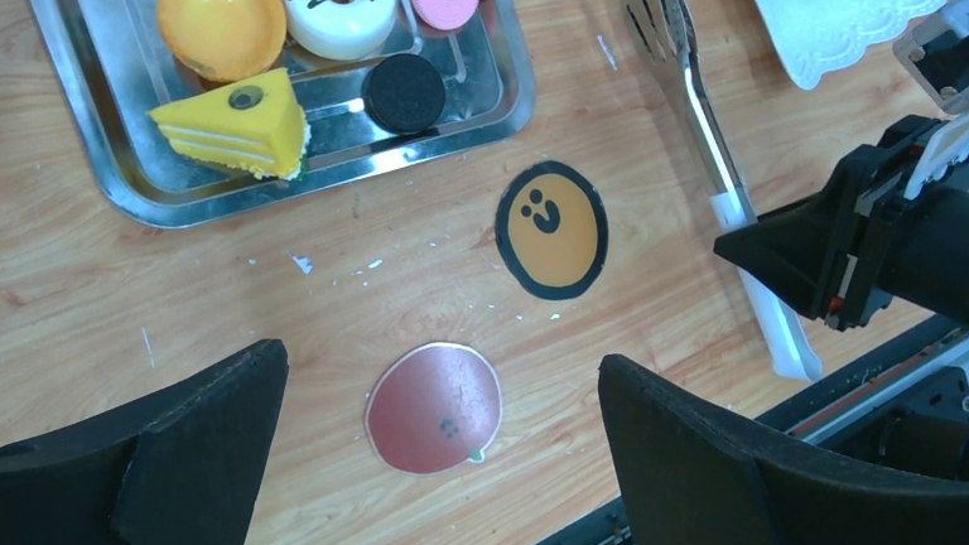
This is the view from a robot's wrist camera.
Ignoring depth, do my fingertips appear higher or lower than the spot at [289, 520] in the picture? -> The fingertips are higher in the picture.
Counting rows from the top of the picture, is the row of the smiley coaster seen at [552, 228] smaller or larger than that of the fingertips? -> The row number is smaller for the smiley coaster seen at [552, 228].
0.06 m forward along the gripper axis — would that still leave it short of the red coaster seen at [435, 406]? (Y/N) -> Y.
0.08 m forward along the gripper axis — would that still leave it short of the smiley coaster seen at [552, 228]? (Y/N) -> Y.
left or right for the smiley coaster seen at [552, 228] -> I'd say right.
